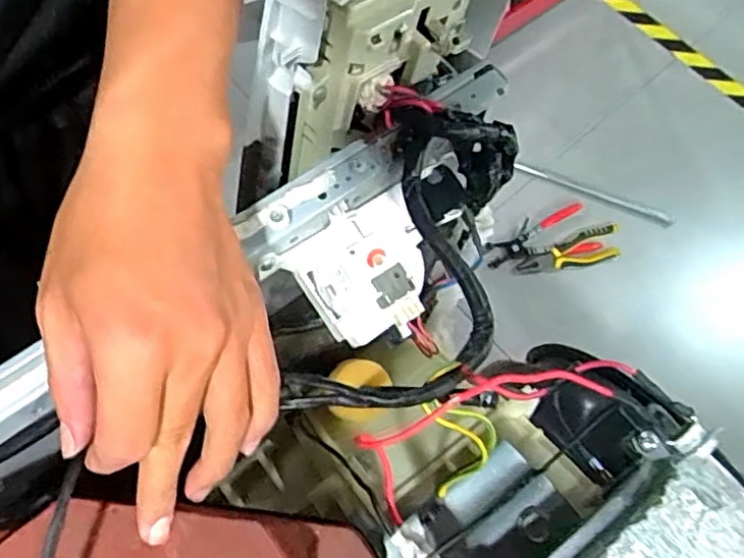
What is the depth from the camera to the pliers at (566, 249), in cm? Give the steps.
Edge pixels: (515, 262), (615, 232)
Actual span across the view ≈ 15.8 cm
Apparent span = sqrt((615 - 515)^2 + (262 - 232)^2) = 104 px
Focal length ≈ 660 px
Distance = focal length * actual span / apparent span = 660 * 15.8 / 104 = 100.3 cm
